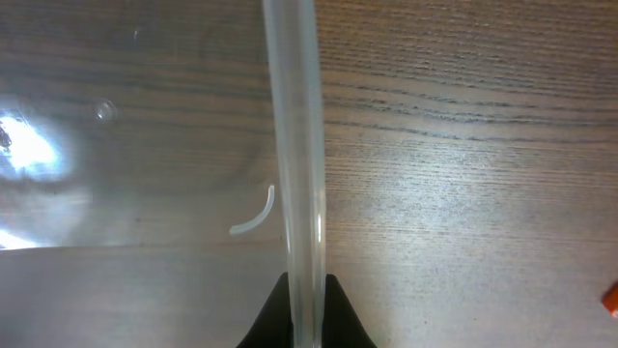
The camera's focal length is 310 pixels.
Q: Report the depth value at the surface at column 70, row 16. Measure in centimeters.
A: 13.7
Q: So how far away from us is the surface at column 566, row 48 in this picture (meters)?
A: 0.146
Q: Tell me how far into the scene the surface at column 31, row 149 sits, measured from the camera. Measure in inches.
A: 6.8
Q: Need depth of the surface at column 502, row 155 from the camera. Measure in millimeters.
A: 178
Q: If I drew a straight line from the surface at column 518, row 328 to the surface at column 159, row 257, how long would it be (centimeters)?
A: 31.0
